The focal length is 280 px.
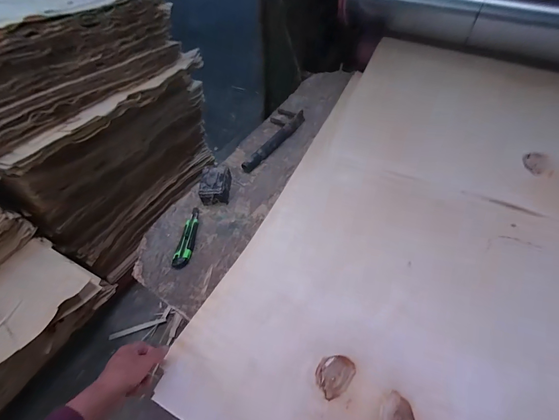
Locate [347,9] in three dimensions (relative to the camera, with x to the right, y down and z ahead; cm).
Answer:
(27.2, -79.9, 114.4)

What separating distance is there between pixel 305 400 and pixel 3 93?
1089 millimetres

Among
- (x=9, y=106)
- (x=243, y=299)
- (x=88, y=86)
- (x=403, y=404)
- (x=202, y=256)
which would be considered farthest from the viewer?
(x=88, y=86)

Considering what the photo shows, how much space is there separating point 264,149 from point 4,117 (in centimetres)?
73.4

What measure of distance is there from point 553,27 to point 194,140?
4.585ft

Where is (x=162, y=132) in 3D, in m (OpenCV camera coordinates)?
(-0.519, -0.341, 1.245)

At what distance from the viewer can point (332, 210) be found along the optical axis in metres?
0.718

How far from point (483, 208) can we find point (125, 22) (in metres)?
1.239

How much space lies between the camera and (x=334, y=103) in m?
1.059

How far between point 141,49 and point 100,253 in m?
0.829

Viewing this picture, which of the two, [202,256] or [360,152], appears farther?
[360,152]

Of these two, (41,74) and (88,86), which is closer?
(41,74)

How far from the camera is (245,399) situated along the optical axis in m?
0.500

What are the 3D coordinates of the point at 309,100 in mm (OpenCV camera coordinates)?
(112, -417, 1087)

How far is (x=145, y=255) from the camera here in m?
0.717

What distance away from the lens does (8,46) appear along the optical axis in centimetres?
74.8

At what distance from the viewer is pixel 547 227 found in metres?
0.667

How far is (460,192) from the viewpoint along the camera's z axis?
2.497ft

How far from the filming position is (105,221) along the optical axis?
1.153 m

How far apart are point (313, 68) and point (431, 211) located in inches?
38.99

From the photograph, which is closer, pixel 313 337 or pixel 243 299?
pixel 313 337

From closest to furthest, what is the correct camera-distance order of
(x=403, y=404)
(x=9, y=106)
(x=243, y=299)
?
1. (x=403, y=404)
2. (x=243, y=299)
3. (x=9, y=106)

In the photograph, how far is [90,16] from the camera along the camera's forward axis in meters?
0.878
